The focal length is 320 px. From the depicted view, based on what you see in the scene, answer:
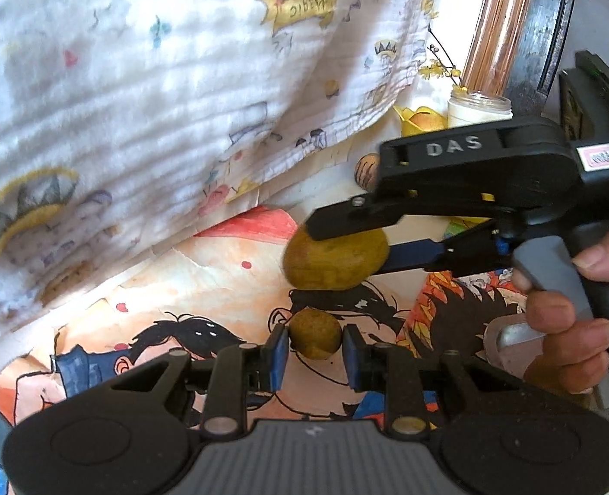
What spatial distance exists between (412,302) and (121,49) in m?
0.24

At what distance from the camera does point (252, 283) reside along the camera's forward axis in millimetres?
221

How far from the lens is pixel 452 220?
0.36 m

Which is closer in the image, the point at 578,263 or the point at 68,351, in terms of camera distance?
the point at 578,263

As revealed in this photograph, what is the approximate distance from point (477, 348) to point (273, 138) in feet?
0.70

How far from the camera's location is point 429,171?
0.364 ft

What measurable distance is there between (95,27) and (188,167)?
74mm

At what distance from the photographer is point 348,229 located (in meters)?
0.17

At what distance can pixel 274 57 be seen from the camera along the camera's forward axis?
4.79 inches

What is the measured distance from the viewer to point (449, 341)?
214mm

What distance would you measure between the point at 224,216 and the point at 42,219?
144 mm

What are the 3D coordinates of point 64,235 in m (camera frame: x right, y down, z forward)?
(-0.081, -0.005, 0.085)

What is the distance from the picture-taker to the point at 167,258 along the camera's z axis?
0.20 metres

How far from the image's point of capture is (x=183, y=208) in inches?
5.73

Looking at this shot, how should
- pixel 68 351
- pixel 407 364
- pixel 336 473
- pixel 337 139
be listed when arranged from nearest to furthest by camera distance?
pixel 336 473 < pixel 407 364 < pixel 68 351 < pixel 337 139

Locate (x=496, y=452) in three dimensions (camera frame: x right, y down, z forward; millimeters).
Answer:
(36, 39, 43)

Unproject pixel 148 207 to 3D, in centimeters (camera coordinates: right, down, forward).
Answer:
(-6.4, -1.6, 12.0)

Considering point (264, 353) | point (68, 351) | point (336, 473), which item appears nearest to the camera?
point (336, 473)

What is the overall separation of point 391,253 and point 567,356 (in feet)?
0.44

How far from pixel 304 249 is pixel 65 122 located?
5.55 inches

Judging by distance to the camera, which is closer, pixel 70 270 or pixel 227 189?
pixel 70 270

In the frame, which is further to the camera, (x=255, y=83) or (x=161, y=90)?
(x=255, y=83)

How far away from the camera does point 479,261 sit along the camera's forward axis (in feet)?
0.58
